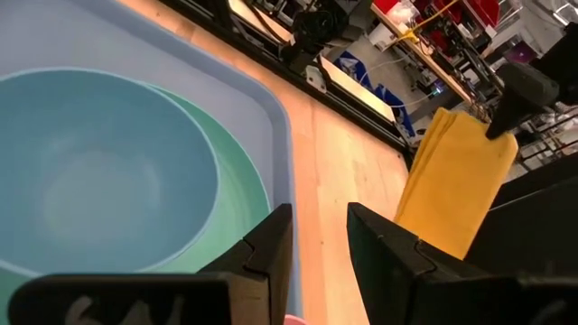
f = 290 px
Query: Work out which of the point at (501, 69) and the napkin at (452, 181) is closer to the camera. Answer in JSON.
Result: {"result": "point at (501, 69)"}
Query: Which is further off, the point at (461, 248) or the point at (315, 102)? Answer in JSON.
Result: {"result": "point at (315, 102)"}
Query: So how far away from us is the point at (168, 177) in this picture? Measure in inches. Round it. Answer in JSON.
Result: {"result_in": 11}
Query: The point at (30, 64) is how far from the camera? Measure in inches. Round it. Answer in JSON.
Result: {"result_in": 10}
Query: Does the point at (146, 214) lie beyond 7 inches of the camera? Answer in JSON.
Result: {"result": true}
Query: Is the point at (232, 223) out past 5 inches from the camera? Answer in JSON.
Result: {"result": true}
